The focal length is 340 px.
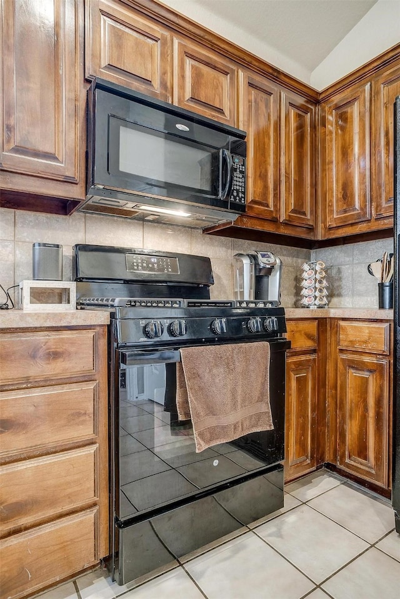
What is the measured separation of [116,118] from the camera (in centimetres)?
145

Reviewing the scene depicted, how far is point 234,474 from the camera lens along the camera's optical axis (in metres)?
1.42

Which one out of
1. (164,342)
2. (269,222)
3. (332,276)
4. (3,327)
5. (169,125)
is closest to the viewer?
(3,327)

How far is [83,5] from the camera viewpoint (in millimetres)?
1444

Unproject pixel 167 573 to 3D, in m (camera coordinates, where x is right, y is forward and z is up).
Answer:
(-0.12, 1.24, -0.99)

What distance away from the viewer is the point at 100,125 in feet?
4.64

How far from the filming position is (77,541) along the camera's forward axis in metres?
1.16

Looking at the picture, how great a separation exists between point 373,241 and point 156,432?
184 centimetres

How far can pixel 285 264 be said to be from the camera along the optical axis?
97.7 inches

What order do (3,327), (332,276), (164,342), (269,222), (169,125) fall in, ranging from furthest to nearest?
(332,276) > (269,222) > (169,125) > (164,342) > (3,327)

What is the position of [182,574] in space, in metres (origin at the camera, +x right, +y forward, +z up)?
(-0.06, 1.23, -0.99)

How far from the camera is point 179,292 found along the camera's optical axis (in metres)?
1.89

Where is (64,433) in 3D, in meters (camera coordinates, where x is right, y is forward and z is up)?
(-0.45, 1.13, -0.44)

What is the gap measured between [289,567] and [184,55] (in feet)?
7.44

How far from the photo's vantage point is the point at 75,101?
144cm

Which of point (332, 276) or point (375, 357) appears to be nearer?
point (375, 357)

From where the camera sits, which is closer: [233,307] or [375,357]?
[233,307]

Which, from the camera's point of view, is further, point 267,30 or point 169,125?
point 267,30

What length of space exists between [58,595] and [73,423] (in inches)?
22.6

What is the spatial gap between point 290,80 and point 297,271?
1228 mm

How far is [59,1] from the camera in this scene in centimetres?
140

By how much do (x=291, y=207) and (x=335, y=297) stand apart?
76cm

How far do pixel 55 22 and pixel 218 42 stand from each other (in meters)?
0.80
